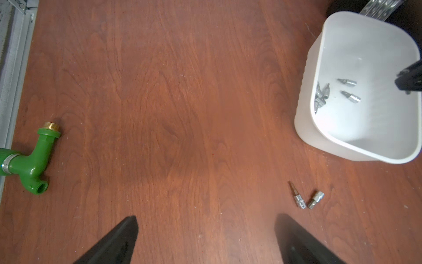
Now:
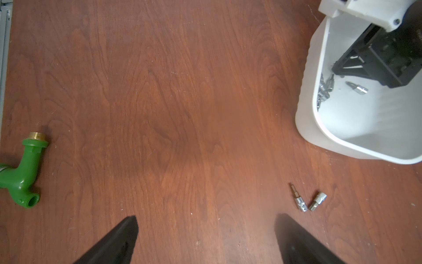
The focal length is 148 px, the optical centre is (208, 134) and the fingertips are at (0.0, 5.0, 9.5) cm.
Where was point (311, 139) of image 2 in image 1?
[309, 141]
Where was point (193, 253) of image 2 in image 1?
[195, 246]
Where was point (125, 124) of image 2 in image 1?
[135, 120]
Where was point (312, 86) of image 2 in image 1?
[309, 92]
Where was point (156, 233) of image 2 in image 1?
[160, 224]
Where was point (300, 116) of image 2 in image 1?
[299, 119]
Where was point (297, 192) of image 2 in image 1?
[297, 190]
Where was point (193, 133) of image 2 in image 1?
[199, 131]
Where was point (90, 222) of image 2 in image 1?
[95, 212]
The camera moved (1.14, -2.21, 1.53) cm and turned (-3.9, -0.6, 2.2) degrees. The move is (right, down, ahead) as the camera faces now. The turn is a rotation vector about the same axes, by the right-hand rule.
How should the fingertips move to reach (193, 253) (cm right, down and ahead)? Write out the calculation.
Match in image 1: (195, 246)
Lens distortion: small
With the camera's turn undone = (195, 246) rotated by (3.9, 0.6, -2.2) degrees = (201, 231)
Parallax in y = 231 - 253 = -22 px
Pixels from centre = 231 - 134 = 97 px
Depth = (focal length * move down - pixels from centre * move ahead) / parallax = (148 * (-2.21) - 97 * 1.53) / (-22) = (-327.08 - 148.41) / (-22) = -475.49 / (-22) = 21.6 cm
Right of the camera ≈ -2.1 cm
Down from the camera ≈ 16.3 cm
From the fingertips = (right, down, depth) - fingertips = (-2.1, 16.3, 21.6) - (0.0, 5.0, 9.5) = (-2.1, 11.3, 12.1) cm
Would closing now pinch that exact spot? no
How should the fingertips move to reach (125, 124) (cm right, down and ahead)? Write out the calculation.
Match in image 1: (135, 120)
Lens distortion: small
With the camera's turn undone = (135, 120) rotated by (3.9, 0.6, -2.2) degrees = (136, 113)
Parallax in x = 136 - 125 = 11 px
Pixels from centre = 136 - 208 = -72 px
Depth = (focal length * move right - pixels from centre * move ahead) / parallax = (148 * 1.14 - (-72) * 1.53) / 11 = (168.72 - (-110.16)) / 11 = 278.88 / 11 = 25.4 cm
Right of the camera ≈ -14.1 cm
Down from the camera ≈ -1.6 cm
From the fingertips = (right, down, depth) - fingertips = (-14.1, -1.6, 25.4) - (0.0, 5.0, 9.5) = (-14.1, -6.6, 15.9) cm
Would closing now pinch that exact spot? no
